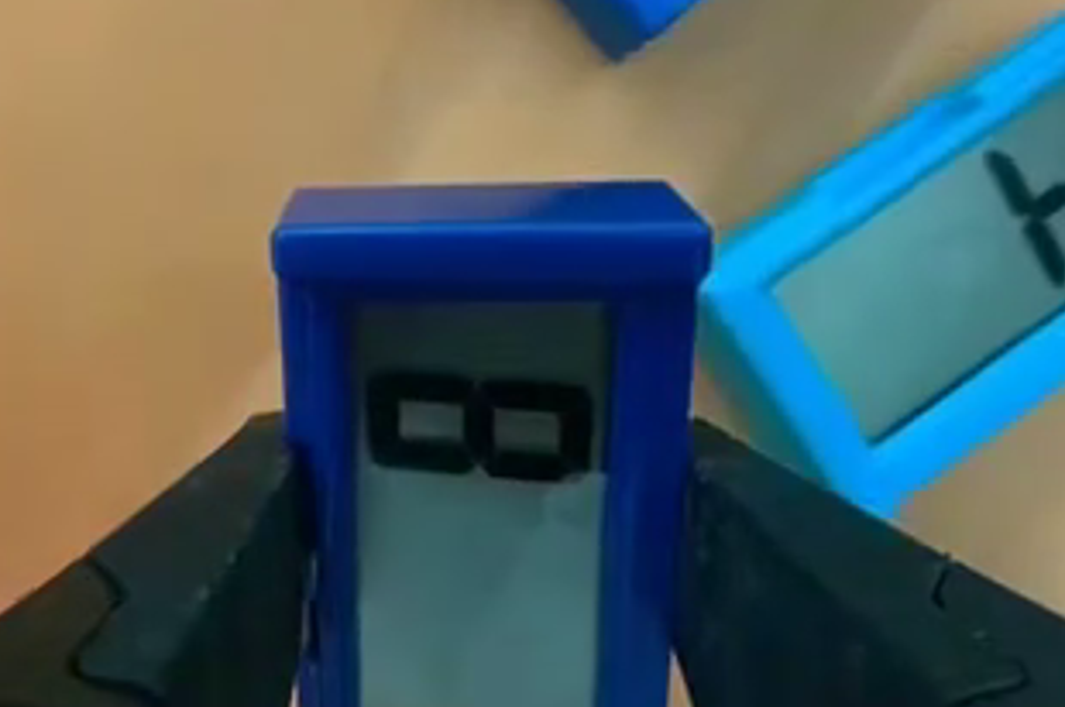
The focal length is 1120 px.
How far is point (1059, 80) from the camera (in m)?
0.13
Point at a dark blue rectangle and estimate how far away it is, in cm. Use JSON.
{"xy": [492, 509], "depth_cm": 9.5}
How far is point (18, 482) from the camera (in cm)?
13.5
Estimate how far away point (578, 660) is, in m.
0.10
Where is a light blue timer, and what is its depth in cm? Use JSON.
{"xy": [987, 255], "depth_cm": 12.8}
